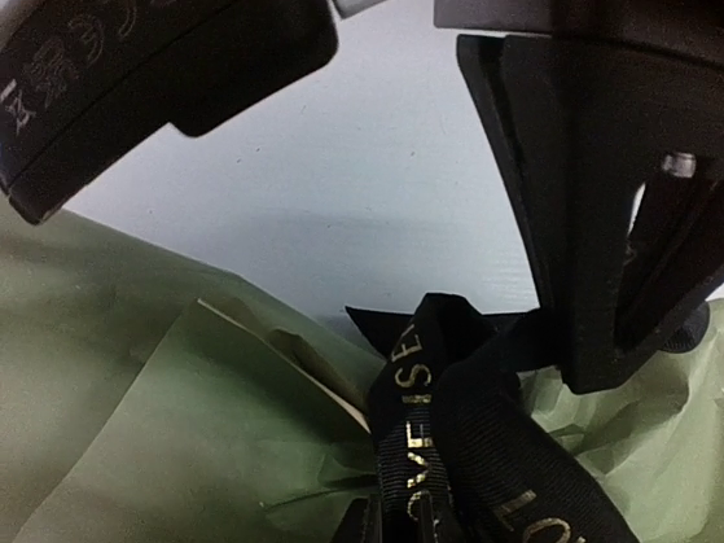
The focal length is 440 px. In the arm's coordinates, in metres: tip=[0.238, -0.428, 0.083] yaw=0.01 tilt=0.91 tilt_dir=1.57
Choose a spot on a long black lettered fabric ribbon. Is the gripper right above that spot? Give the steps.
Long black lettered fabric ribbon: pixel (475, 481)
Where the gripper would land: (403, 505)
Error right in the image: about 0.013 m
Error up in the image: about 0.006 m
Image right, in the arm's axes = (cos(yaw), sin(yaw)) = (cos(0.01), sin(0.01)) = (1.000, 0.010)
Image up, in the arm's axes = (-sin(yaw), cos(yaw)) = (-0.010, 1.000)
Move = error right * image right + error up * image up = 0.013 * (1.000, 0.010) + 0.006 * (-0.010, 1.000) = (0.013, 0.006) m
New position = tip + move = (0.238, -0.428) + (0.013, 0.006) = (0.251, -0.422) m
Length of the move = sqrt(0.013^2 + 0.006^2) = 0.014 m
Lined up (within 0.02 m)? 0.014 < 0.02, so yes
